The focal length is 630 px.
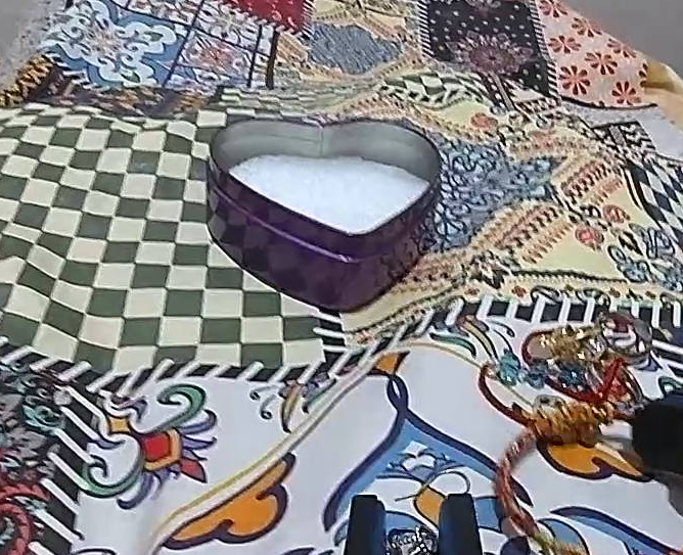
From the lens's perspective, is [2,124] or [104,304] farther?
[2,124]

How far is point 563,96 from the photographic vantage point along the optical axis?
2.154ft

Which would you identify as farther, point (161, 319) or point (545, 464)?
point (161, 319)

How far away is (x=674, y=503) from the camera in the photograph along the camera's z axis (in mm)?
134

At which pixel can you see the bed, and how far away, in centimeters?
(27, 251), 22.8 centimeters

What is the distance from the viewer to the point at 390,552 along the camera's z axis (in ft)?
0.399

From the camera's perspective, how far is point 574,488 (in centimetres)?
14.1

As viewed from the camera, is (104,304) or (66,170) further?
(66,170)

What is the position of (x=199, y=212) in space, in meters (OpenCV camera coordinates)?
(-0.064, -0.030, 0.279)

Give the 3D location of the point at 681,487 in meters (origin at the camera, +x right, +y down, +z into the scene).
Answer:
(0.088, 0.053, 0.140)

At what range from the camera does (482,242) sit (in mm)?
247

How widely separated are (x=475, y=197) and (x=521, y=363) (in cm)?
14.0

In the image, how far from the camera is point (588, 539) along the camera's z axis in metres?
0.125

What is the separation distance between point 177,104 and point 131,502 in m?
0.309

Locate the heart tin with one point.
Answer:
[325, 212]

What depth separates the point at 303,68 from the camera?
0.581 metres

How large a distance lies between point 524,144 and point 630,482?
25.8 cm

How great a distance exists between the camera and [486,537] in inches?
4.96

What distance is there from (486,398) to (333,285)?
3.20 inches

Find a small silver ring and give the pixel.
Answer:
(412, 550)
